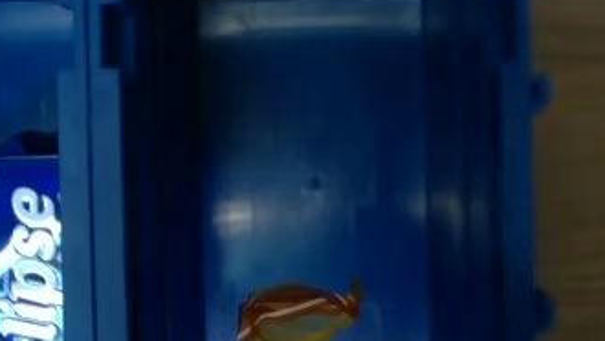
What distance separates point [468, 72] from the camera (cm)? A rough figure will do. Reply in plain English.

The range from the camera to point [468, 72] is 16 centimetres.

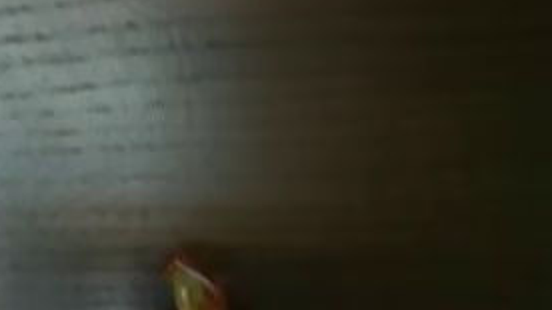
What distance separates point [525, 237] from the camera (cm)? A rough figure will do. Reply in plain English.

The range from the camera to point [525, 237] is 13 centimetres.

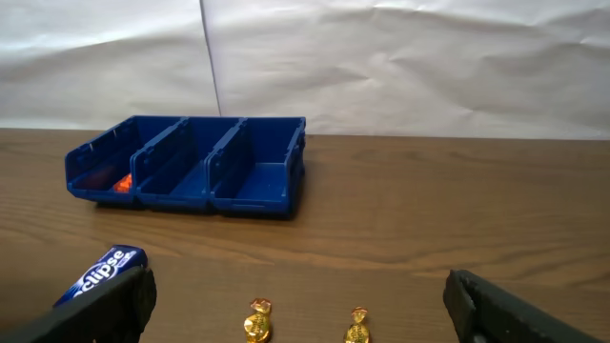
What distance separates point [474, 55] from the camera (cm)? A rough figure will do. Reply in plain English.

The range from the camera to point [474, 55] is 50 centimetres.

